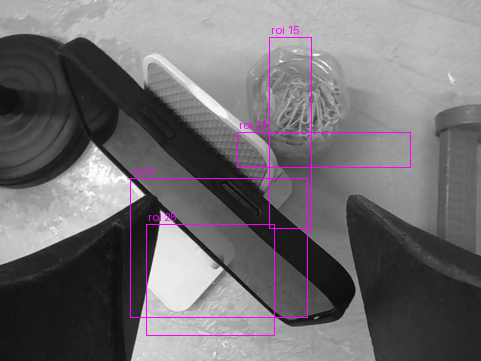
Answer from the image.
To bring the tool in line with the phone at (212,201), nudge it left.
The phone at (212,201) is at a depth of 13.4 cm.
